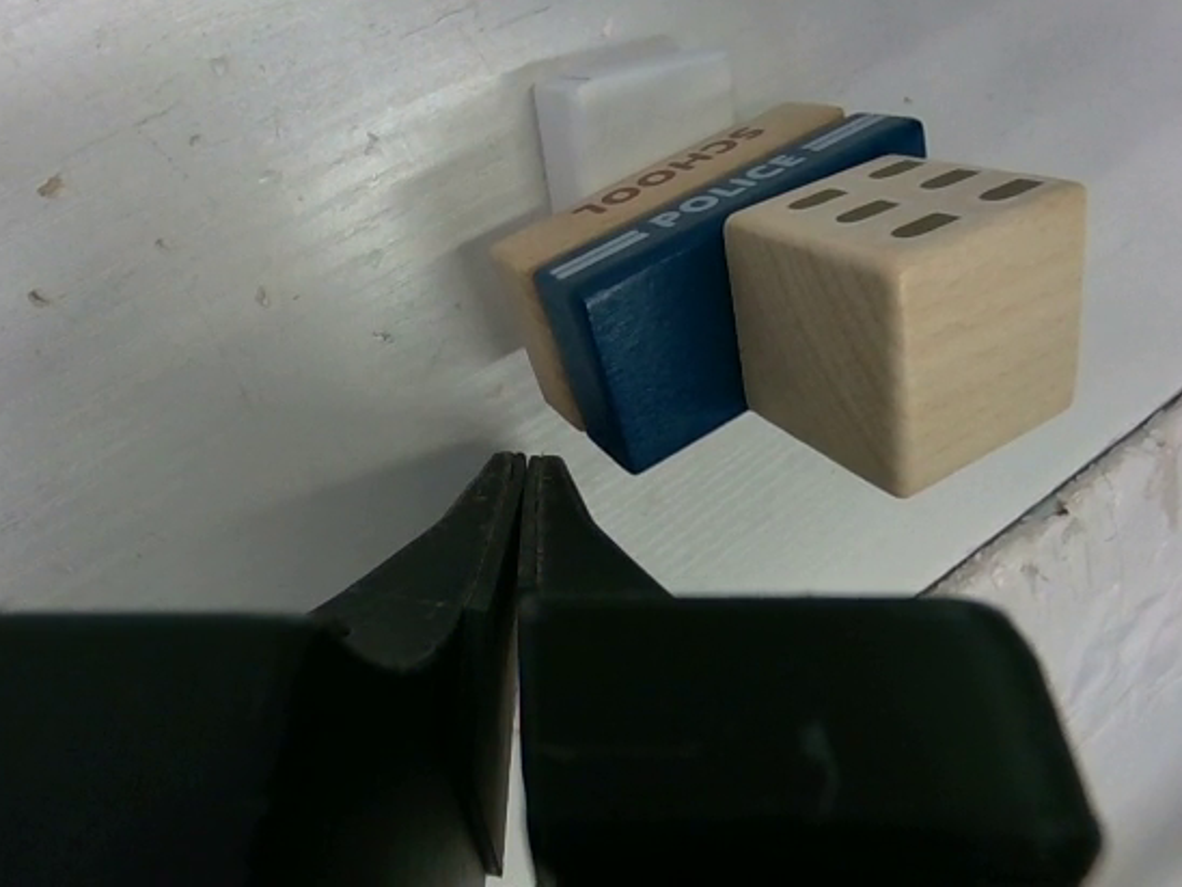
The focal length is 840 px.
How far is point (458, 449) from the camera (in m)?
0.148
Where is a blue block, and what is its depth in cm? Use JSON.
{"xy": [635, 303], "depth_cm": 10.6}
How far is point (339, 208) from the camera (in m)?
0.126
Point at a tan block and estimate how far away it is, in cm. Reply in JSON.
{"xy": [693, 169], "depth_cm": 12.4}
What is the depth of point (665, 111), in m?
0.129
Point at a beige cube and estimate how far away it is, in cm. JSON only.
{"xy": [909, 288], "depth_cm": 8.4}
